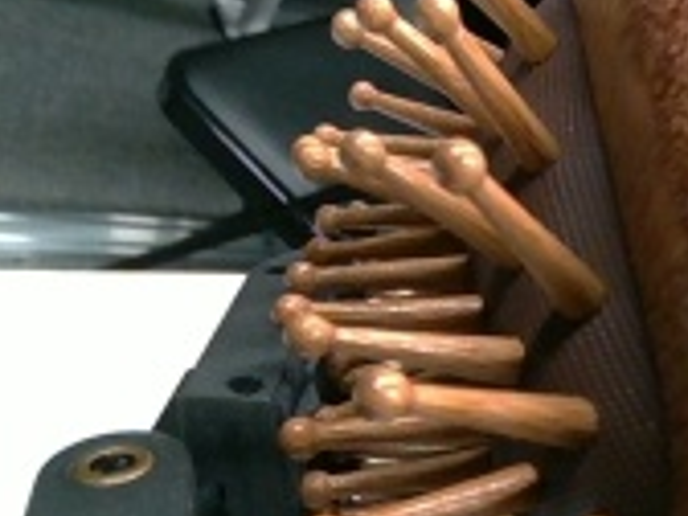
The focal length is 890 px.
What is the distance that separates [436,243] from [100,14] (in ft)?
5.890

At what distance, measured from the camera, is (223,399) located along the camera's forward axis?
0.084m

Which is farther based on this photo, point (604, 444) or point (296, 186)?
point (296, 186)

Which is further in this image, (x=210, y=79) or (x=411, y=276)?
(x=210, y=79)

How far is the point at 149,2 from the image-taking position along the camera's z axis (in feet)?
6.159

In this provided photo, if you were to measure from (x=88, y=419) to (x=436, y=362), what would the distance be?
371 mm

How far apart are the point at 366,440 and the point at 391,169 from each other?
0.026 meters

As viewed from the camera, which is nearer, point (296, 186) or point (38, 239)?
point (296, 186)

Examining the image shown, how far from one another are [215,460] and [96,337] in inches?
15.84

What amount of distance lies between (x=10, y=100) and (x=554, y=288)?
1.558m

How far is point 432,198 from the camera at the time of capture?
0.085m

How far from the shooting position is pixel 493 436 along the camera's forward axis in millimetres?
81

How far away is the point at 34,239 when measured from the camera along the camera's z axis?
134.9 cm

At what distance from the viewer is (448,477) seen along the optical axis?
83 millimetres

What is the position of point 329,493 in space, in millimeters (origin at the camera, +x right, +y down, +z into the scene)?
(-1, 22, 83)

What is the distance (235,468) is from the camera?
8.4cm

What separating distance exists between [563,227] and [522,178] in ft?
0.033

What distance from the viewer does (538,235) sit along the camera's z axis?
0.080 metres

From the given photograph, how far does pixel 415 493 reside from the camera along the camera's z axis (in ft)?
0.272

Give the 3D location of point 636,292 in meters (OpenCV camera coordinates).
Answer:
(0.025, 0.003, 0.072)

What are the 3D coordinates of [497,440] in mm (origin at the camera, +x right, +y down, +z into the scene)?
(15, 17, 82)

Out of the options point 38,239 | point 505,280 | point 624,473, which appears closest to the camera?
point 624,473

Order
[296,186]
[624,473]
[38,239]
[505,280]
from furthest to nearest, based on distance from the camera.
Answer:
[38,239]
[296,186]
[505,280]
[624,473]
